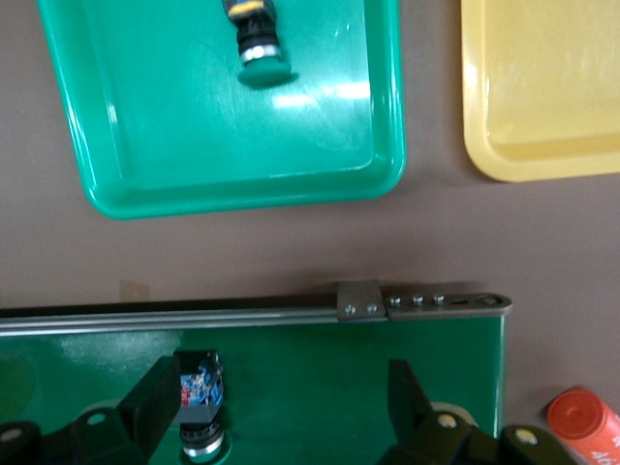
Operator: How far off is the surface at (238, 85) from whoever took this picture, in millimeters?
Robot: 289 mm
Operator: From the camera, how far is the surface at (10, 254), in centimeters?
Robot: 34.8 cm
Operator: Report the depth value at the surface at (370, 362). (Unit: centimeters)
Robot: 26.0 cm
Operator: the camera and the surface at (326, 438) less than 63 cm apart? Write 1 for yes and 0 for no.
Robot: 1
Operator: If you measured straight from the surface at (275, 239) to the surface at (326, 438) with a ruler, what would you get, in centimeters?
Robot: 15.8 cm
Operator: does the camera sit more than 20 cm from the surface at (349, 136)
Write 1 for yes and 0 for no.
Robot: 1
